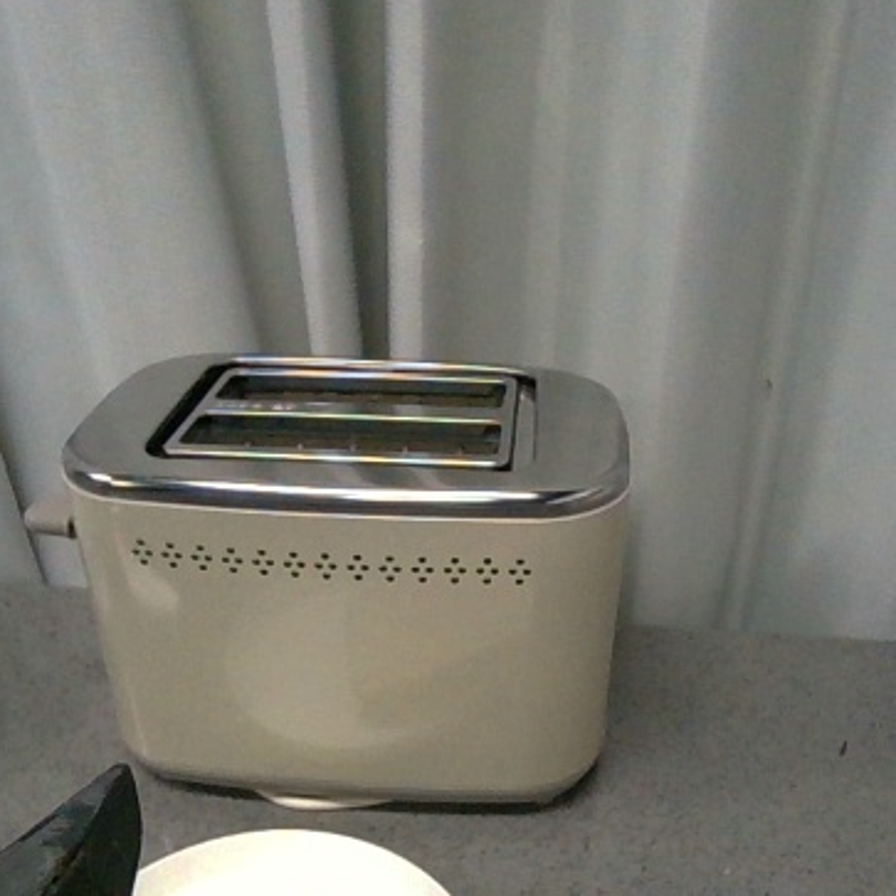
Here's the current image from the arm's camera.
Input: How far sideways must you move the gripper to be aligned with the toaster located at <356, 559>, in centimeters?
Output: Around 4.5 centimeters left.
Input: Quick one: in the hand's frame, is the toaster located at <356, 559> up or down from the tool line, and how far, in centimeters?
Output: Move the gripper 13.1 centimeters down.
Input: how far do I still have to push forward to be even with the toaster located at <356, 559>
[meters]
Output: Approx. 0.281 meters.
